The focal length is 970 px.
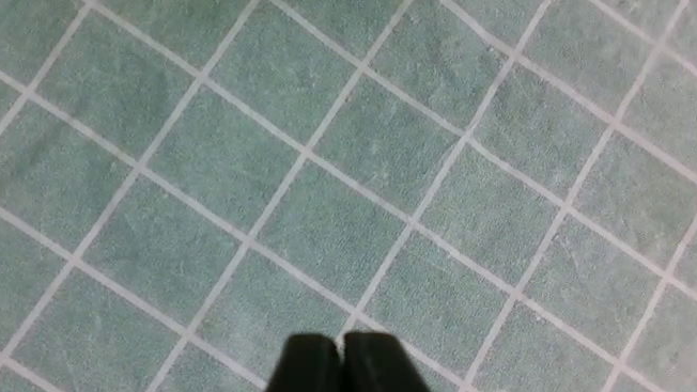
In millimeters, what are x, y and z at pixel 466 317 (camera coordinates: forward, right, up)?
(366, 44, -45)

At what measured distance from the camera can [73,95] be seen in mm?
350

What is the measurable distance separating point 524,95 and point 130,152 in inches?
6.05

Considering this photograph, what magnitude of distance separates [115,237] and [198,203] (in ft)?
0.105

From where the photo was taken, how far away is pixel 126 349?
34.3cm

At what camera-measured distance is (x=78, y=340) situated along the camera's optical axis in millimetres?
340

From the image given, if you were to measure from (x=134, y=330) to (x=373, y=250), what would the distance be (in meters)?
0.092

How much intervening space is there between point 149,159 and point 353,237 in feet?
0.266

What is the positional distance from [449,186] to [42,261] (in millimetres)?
153

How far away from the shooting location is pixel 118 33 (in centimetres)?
35.5

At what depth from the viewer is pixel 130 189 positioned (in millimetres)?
350

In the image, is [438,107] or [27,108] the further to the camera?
[438,107]

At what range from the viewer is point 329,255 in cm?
36.1

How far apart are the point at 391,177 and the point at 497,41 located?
0.231 feet

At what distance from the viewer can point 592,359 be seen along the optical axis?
0.374 meters

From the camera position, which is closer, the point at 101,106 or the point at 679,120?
the point at 101,106

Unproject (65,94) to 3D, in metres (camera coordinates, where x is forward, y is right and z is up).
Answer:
(0.350, -0.103, 0.037)

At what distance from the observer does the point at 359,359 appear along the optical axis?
107mm

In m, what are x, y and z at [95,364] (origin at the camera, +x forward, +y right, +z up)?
(0.340, -0.089, -0.059)

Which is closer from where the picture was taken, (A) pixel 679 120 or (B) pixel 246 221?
(B) pixel 246 221

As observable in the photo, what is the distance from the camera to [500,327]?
0.369m
